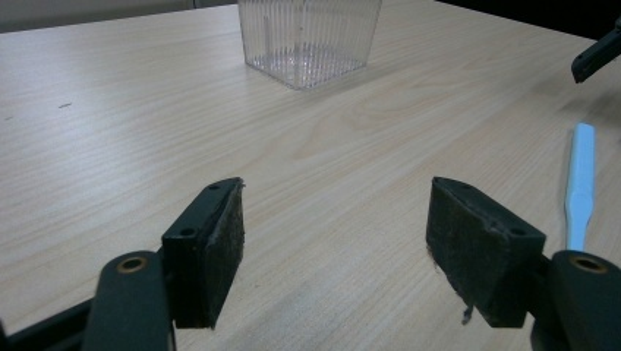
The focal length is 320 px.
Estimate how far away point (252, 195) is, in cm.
17.2
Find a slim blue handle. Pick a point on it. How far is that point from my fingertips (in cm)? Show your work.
Where the fingertips would meet: pixel (337, 196), depth ≈ 11.4 cm
Slim blue handle: pixel (580, 183), depth ≈ 19.4 cm
Forward = object depth − fingertip depth = 19.4 − 11.4 = 8.0 cm
Right of the fingertips ≈ 15.7 cm
Down from the fingertips ≈ -0.3 cm
Straight-line distance = √(forward² + right² + down²) = √(8.0² + 15.7² + (-0.3)²) = 17.6 cm
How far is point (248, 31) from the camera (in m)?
0.28
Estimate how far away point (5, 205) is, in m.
0.15
